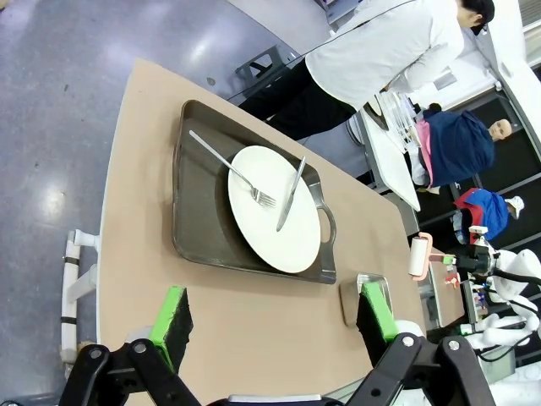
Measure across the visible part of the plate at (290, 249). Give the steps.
Real size: about 25.1 cm
Opposite edges: (246, 148), (302, 270)
Size in the image = sqrt((302 - 246)^2 + (270 - 148)^2) = 134 px
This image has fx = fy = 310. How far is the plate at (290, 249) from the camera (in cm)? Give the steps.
Distance = focal length * real size / size in the image = 310 * 25.1 / 134 = 58.1 cm
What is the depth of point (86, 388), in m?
0.072
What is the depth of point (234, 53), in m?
2.346
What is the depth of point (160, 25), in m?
1.772
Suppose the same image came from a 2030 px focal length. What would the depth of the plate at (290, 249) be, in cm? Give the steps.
Distance = focal length * real size / size in the image = 2030 * 25.1 / 134 = 380.2 cm
